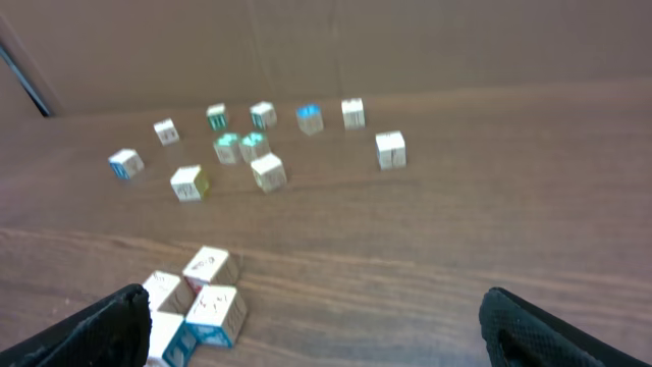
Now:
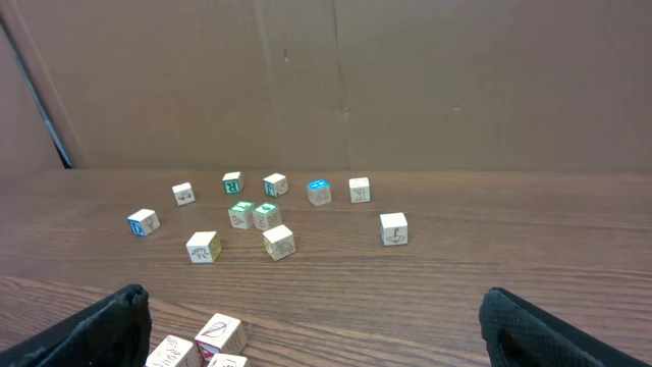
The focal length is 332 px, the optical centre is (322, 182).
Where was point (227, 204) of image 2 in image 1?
[213, 139]
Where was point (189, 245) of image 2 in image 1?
[174, 183]
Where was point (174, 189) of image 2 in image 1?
[156, 127]
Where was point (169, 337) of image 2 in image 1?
[156, 273]
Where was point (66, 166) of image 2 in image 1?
[44, 114]
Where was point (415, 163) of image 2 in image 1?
[413, 83]
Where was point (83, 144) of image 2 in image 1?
[56, 89]
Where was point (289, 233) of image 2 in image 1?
[278, 163]
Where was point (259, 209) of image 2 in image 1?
[246, 141]
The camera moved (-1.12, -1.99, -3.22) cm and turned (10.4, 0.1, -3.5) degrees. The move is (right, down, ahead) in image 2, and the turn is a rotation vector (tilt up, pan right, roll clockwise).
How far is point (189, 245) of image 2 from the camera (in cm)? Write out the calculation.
Same point in image 1: (174, 183)
Lens distortion: small
With the camera's turn undone = (174, 183) rotated by (-10.4, -0.1, 3.5) degrees = (169, 235)
Parallax in x = 169 - 189 = -20 px
Pixels from centre = 169 - 322 = -153 px
Depth = (focal length · move right - pixels from centre · move ahead) / parallax = (332 · (-1.12) - (-153) · (-3.22)) / (-20) = (-371.84 - 492.66) / (-20) = -864.5 / (-20) = 43.2 cm
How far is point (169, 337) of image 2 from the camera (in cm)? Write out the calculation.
Same point in image 1: (156, 273)
Lens distortion: small
With the camera's turn undone = (156, 273) rotated by (-10.4, -0.1, 3.5) degrees = (137, 331)
Parallax in x = 137 - 169 = -32 px
Pixels from centre = 137 - 322 = -185 px
Depth = (focal length · move right - pixels from centre · move ahead) / parallax = (332 · (-1.12) - (-185) · (-3.22)) / (-32) = (-371.84 - 595.7) / (-32) = -967.54 / (-32) = 30.2 cm
